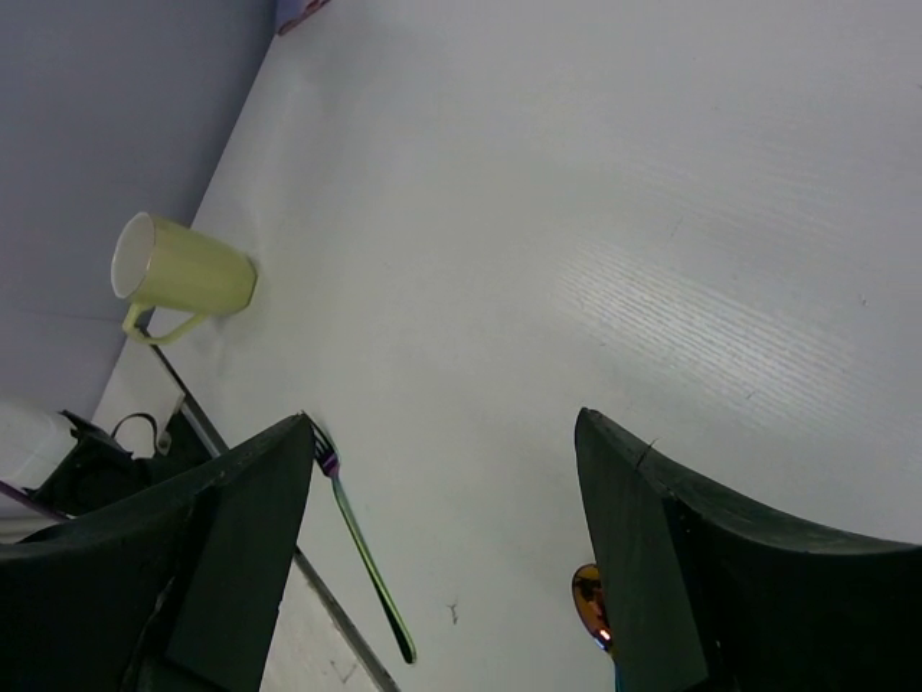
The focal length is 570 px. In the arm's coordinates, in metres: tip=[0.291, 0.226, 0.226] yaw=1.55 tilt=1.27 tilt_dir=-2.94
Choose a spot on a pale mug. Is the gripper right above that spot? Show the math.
Pale mug: pixel (167, 265)
Where the gripper would land: (679, 479)
Gap right in the picture ≈ -0.385 m
Gap up in the picture ≈ 0.204 m
Picture right, in the arm's axes = (cos(yaw), sin(yaw)) = (cos(1.55), sin(1.55)) = (0.021, 1.000)
Picture up, in the arm's axes = (-sin(yaw), cos(yaw)) = (-1.000, 0.021)
Move = gap right × picture right + gap up × picture up = -0.385 × (0.021, 1.000) + 0.204 × (-1.000, 0.021) = (-0.212, -0.381) m
Goal = tip + move = (0.291, 0.226) + (-0.212, -0.381) = (0.079, -0.155) m
Distance to move = √((-0.212)² + (-0.381)²) = 0.436 m
Lined up (within 0.02 m)? 0.436 ≥ 0.02, so no
